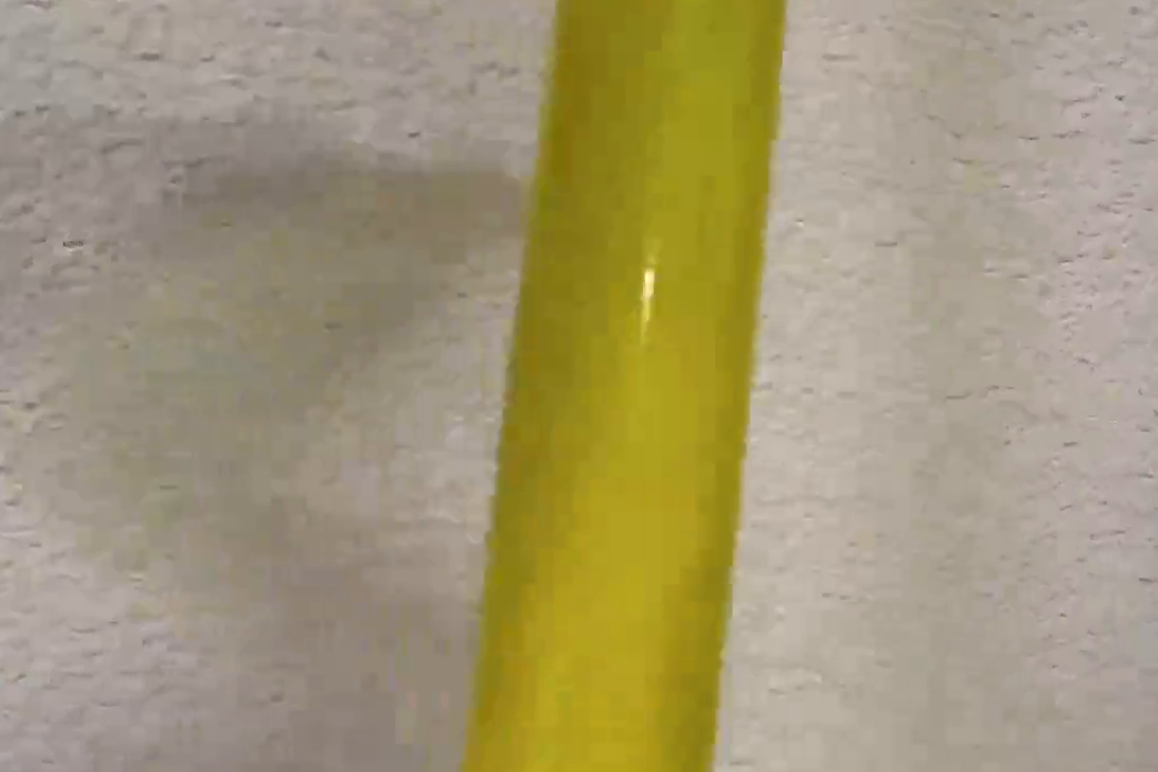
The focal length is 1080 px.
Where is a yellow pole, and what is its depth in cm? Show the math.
Location: (625, 424)
Endpoints: (491, 540), (731, 566)
Size in the image = √((731 - 491)² + (566 - 540)²) = 241 px
Real size ≈ 2.4 cm
Distance = focal length × real size / size in the image = 1080 × 2.4 / 241 = 10.8 cm
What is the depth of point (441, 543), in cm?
20.7
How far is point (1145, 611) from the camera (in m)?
0.217
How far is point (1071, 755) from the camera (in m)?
0.218
